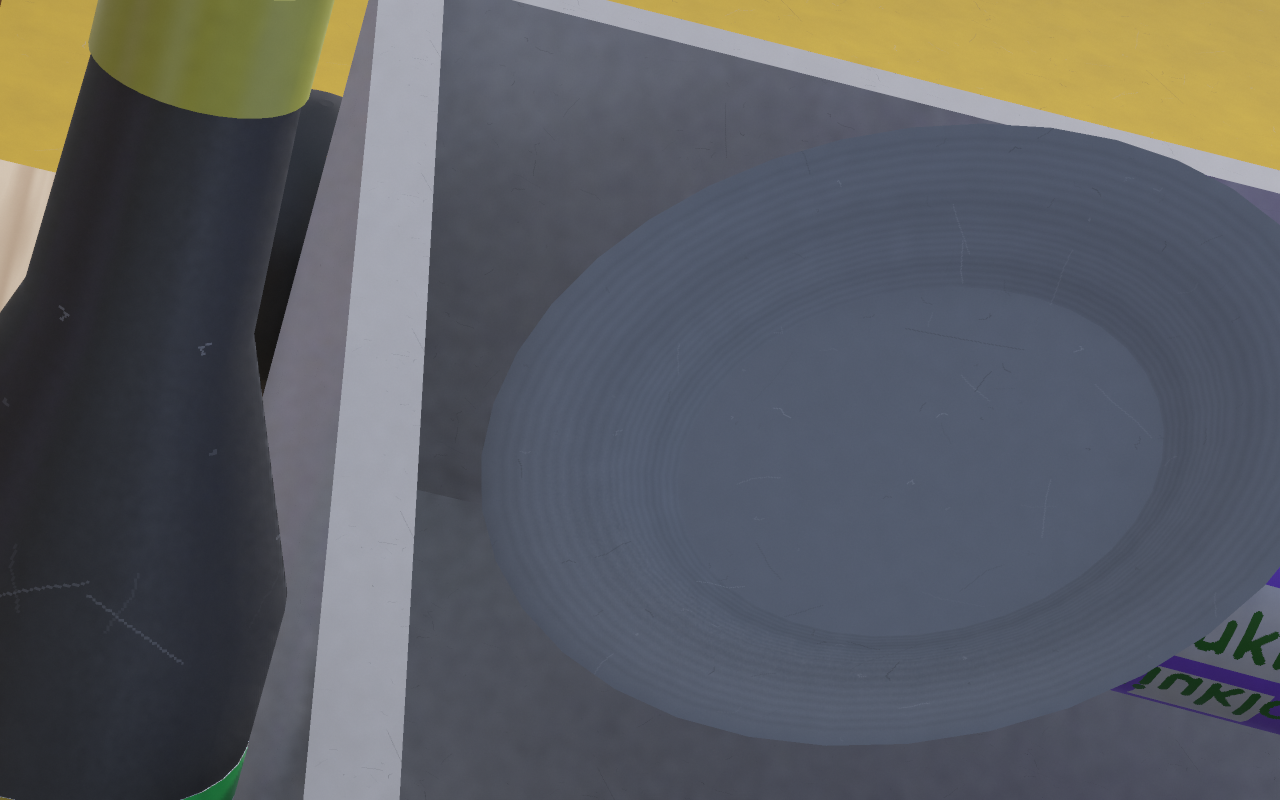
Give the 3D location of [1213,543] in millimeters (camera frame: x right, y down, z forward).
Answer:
(101, 25, 740)

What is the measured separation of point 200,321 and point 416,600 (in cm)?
32.7

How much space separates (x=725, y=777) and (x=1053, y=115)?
0.16 metres

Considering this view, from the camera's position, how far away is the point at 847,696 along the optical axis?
28.74 inches

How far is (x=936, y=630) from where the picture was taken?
74.9cm

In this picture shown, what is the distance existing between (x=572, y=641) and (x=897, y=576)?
61 millimetres

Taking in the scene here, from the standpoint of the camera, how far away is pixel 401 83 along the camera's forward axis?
814mm

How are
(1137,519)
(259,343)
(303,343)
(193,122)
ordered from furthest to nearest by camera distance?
(259,343) > (303,343) > (1137,519) > (193,122)

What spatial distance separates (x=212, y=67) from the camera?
538 millimetres

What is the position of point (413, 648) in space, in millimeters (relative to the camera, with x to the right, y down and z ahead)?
(-47, 51, 860)

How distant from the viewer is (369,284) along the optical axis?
2.398 ft

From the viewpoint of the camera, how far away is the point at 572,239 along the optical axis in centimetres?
89.5

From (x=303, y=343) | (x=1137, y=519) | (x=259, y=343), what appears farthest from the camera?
(x=259, y=343)

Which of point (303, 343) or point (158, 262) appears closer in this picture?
point (158, 262)

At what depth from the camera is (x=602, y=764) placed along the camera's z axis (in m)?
0.84

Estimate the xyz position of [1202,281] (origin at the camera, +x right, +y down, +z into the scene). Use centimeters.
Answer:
(10.6, -2.2, 79.0)

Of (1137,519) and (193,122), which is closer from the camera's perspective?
(193,122)

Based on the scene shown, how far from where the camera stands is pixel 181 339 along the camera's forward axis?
21.88 inches

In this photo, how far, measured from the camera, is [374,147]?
2.571 feet

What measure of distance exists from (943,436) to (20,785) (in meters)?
0.26

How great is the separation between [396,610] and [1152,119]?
3.26 metres

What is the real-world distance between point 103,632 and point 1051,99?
3298mm

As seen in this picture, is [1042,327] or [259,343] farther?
[259,343]
